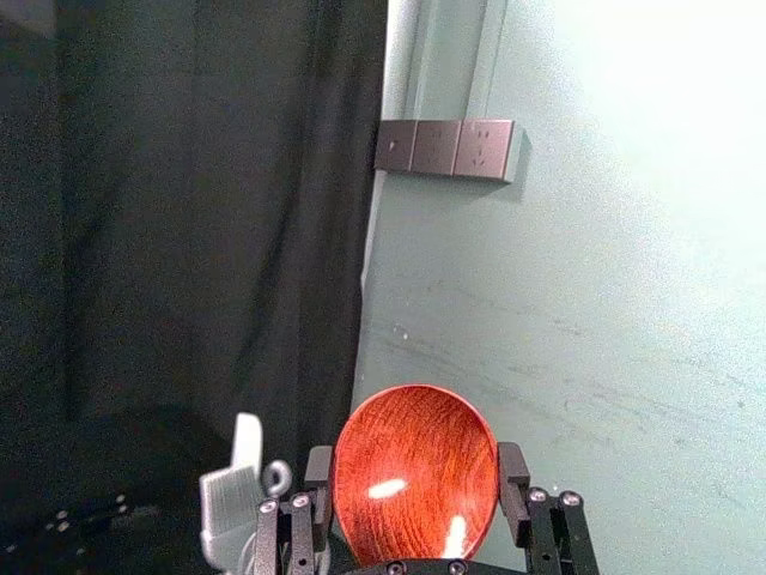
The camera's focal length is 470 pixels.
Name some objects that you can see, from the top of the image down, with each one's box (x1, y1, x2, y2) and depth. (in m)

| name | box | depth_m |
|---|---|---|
| black curtain | [0, 0, 387, 471] | 0.746 |
| wall power socket | [375, 119, 523, 183] | 0.724 |

